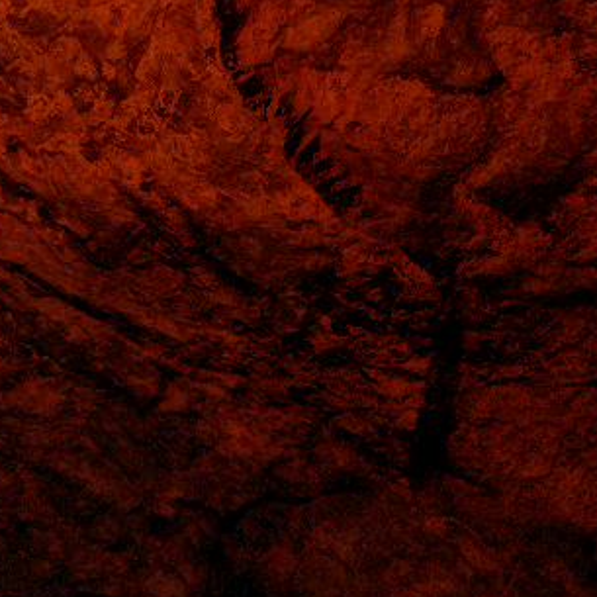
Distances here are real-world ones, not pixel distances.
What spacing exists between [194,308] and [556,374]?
866mm

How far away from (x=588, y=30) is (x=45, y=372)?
167 centimetres

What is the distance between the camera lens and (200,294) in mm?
1573

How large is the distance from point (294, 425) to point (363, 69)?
94cm

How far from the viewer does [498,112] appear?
1191 mm

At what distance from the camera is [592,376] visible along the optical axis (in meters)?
1.38

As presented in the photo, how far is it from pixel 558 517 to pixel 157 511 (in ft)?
3.72

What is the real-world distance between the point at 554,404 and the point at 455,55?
800mm

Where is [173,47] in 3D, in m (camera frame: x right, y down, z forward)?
(-0.27, -0.53, 1.28)

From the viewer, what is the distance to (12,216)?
1731 mm

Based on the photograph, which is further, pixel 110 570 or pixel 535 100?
pixel 110 570

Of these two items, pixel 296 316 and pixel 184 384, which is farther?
pixel 184 384

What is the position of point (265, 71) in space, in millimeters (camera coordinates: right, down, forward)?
(-67, -460, 1211)

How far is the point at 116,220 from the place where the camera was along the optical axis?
158 centimetres

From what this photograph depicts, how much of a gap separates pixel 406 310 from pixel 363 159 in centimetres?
35

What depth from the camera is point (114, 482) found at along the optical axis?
2037mm

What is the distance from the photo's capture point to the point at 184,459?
6.29 feet

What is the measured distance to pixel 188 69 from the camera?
127cm

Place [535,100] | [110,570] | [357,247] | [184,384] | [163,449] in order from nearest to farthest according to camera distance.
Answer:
1. [535,100]
2. [357,247]
3. [184,384]
4. [163,449]
5. [110,570]

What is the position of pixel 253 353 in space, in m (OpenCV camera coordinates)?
(-0.11, 0.12, 1.63)

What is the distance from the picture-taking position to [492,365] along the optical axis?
1409mm

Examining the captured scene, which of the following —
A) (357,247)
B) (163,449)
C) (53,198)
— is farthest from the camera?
(163,449)

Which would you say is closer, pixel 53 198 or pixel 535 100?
pixel 535 100
